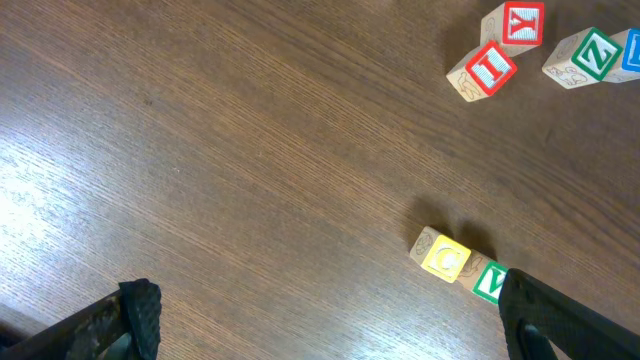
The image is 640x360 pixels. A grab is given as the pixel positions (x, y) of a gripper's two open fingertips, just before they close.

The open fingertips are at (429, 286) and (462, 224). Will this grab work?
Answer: Yes

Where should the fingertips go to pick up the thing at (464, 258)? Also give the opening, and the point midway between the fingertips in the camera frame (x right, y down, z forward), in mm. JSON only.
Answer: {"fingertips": [[431, 201], [438, 298]], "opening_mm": 84, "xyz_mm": [96, 59, 272]}

